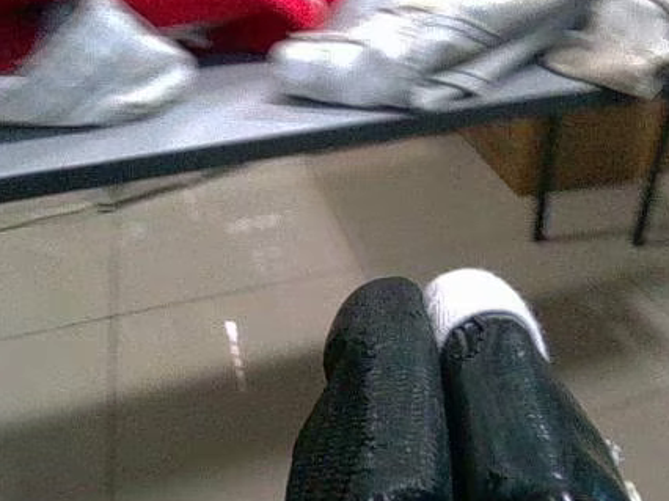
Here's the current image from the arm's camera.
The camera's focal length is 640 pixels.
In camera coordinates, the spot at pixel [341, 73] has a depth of 14 inches.
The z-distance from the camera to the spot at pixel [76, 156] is 13 inches.
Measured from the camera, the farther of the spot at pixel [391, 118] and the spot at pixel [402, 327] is the spot at pixel [391, 118].
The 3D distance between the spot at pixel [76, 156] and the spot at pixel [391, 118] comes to 7 inches.
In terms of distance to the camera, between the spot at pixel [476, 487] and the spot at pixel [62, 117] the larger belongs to the spot at pixel [62, 117].
